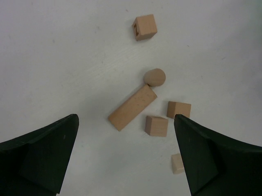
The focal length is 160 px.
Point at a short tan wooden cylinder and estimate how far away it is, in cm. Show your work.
Pixel: (154, 77)
Edge pixels: (143, 81), (165, 74)
Span in the image = √((165 − 143)² + (81 − 74)²) = 23 px
Real span ≈ 3.9 cm
Distance = focal length × real span ÷ span in the image = 160 × 3.9 ÷ 23 = 27.1 cm
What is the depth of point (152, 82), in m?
0.270
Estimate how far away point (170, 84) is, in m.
0.303
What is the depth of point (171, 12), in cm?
30.3
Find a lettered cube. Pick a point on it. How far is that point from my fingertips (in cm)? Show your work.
Where the fingertips would meet: at (124, 125), depth ≈ 14.8 cm
Lettered cube: at (144, 27), depth ≈ 26.2 cm
Ahead = object depth − fingertip depth = 26.2 − 14.8 = 11.4 cm
Right of the fingertips ≈ 2.6 cm
Down from the fingertips ≈ -14.4 cm
Distance = √(ahead² + right² + down²) = √(11.4² + 2.6² + (-14.4)²) = 18.5 cm
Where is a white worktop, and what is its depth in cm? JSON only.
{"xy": [61, 53], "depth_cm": 26.4}
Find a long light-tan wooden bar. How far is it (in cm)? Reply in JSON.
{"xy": [132, 107], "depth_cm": 27.4}
